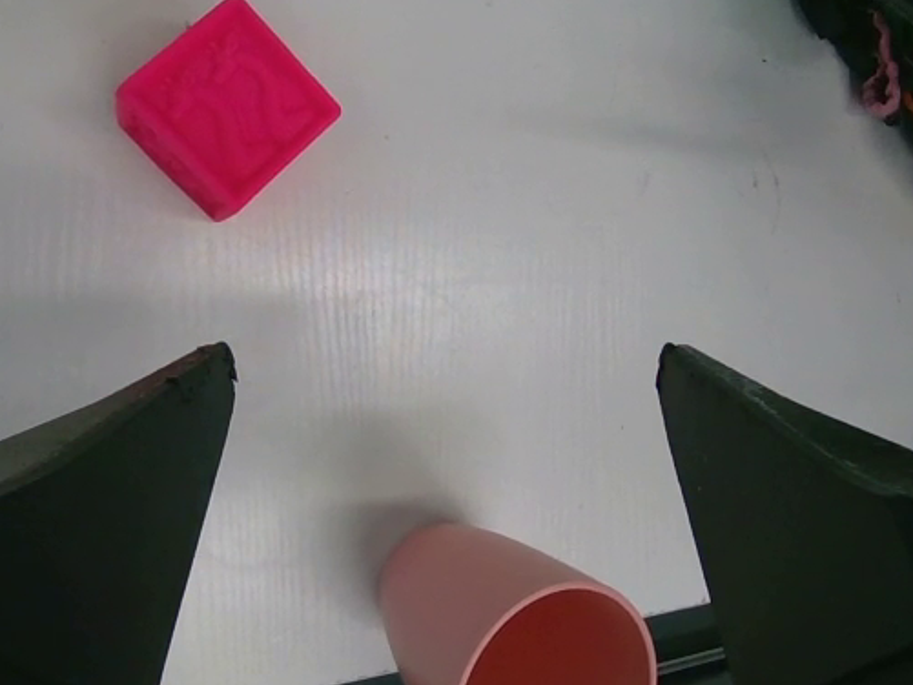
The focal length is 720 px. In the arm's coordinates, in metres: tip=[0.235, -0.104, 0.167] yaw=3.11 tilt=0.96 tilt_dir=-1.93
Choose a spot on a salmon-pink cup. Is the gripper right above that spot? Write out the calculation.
Salmon-pink cup: at (491, 622)
Going straight down, the gripper lands at: (289, 322)
Error right in the image: about 0.040 m
Error up in the image: about -0.086 m
Image right, in the arm's axes = (cos(yaw), sin(yaw)) = (cos(3.11), sin(3.11)) = (-1.000, 0.032)
Image up, in the arm's axes = (-sin(yaw), cos(yaw)) = (-0.032, -1.000)
Move = error right * image right + error up * image up = 0.040 * (-1.000, 0.032) + (-0.086) * (-0.032, -1.000) = (-0.037, 0.087) m
New position = tip + move = (0.235, -0.104) + (-0.037, 0.087) = (0.198, -0.017) m
Length of the move = sqrt((-0.037)^2 + 0.087^2) = 0.095 m
Lined up (within 0.02 m)? 0.095 >= 0.02, so no
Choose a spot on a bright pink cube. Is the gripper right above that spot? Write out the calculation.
Bright pink cube: at (226, 106)
Going straight down, the gripper lands at: (289, 322)
Error right in the image: about -0.031 m
Error up in the image: about 0.073 m
Image right, in the arm's axes = (cos(yaw), sin(yaw)) = (cos(3.11), sin(3.11)) = (-1.000, 0.032)
Image up, in the arm's axes = (-sin(yaw), cos(yaw)) = (-0.032, -1.000)
Move = error right * image right + error up * image up = -0.031 * (-1.000, 0.032) + 0.073 * (-0.032, -1.000) = (0.029, -0.074) m
New position = tip + move = (0.235, -0.104) + (0.029, -0.074) = (0.264, -0.178) m
Length of the move = sqrt(0.029^2 + (-0.074)^2) = 0.079 m
Lined up (within 0.02 m)? 0.079 >= 0.02, so no
